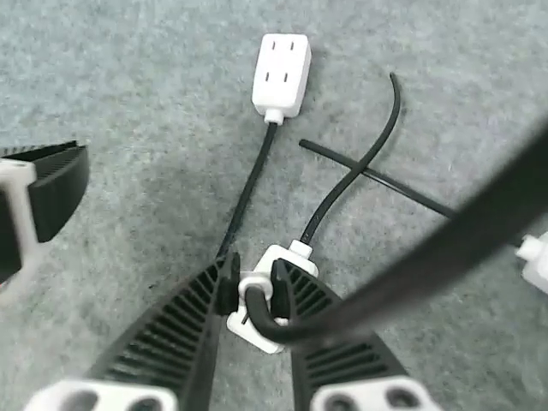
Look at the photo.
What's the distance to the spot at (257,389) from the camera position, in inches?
8.1
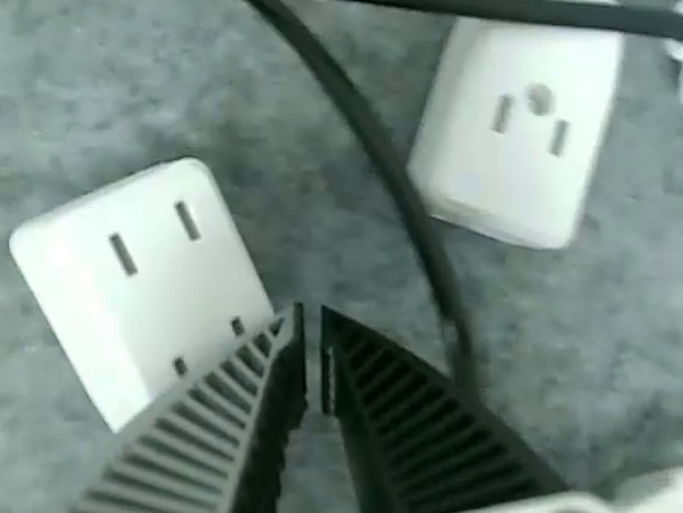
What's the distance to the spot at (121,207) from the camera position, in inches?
4.7
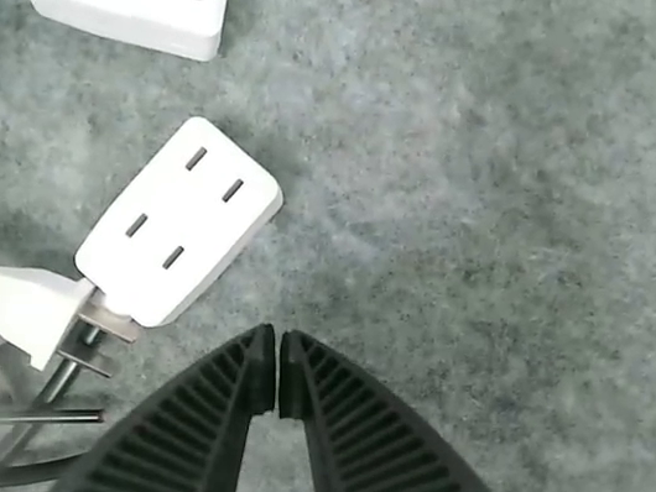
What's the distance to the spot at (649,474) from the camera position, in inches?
6.3
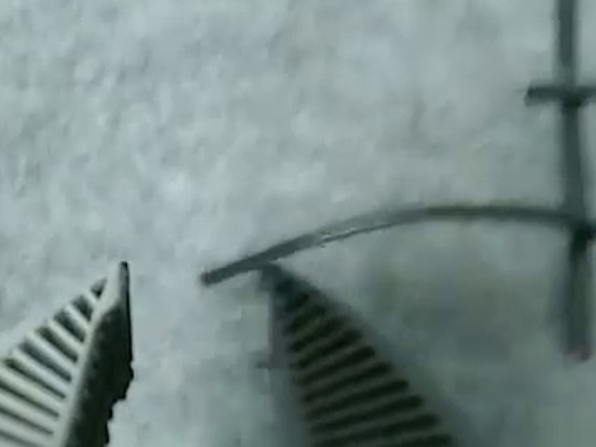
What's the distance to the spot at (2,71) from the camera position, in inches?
7.2
